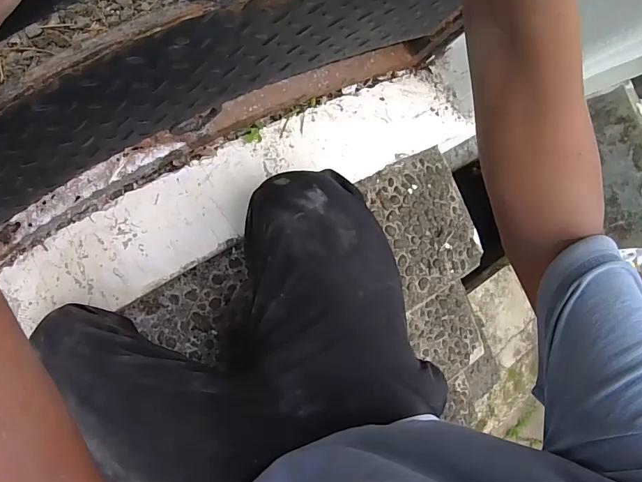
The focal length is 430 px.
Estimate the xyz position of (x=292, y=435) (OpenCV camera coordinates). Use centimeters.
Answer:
(-3.1, 21.1, 43.2)

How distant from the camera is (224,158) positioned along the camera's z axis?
59.6cm

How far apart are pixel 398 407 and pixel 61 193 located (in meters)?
0.508

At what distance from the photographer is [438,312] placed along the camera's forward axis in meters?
0.955

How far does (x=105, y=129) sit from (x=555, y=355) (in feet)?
1.381

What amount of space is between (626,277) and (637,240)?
6.469ft

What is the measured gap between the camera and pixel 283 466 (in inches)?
15.38

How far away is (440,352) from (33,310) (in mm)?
838

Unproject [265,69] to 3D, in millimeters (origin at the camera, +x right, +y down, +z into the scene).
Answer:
(-60, -196, 456)

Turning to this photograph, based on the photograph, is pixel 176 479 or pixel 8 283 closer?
pixel 176 479

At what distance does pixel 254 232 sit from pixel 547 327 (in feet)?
1.156

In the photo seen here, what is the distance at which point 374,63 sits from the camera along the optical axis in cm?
65.7

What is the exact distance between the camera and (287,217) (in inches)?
19.09

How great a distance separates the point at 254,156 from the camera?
61.0cm

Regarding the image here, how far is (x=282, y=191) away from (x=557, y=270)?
330 mm

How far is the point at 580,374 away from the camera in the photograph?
22.0 cm

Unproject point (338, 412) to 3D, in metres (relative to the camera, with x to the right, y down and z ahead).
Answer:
(0.022, 0.193, 0.459)

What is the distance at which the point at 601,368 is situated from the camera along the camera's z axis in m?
0.203

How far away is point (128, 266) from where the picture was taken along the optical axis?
20.79 inches
